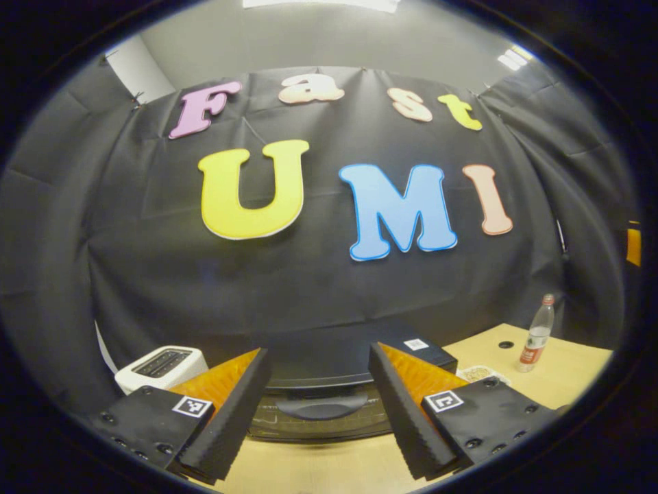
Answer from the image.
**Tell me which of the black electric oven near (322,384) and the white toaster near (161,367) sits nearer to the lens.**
The black electric oven.

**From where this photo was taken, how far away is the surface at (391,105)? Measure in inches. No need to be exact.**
29 inches.

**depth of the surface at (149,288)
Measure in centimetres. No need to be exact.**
48 centimetres.

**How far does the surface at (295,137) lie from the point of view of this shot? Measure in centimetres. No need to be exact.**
64 centimetres.

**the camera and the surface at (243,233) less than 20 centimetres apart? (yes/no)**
No.

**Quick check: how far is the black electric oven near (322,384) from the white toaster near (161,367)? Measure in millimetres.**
325 millimetres.

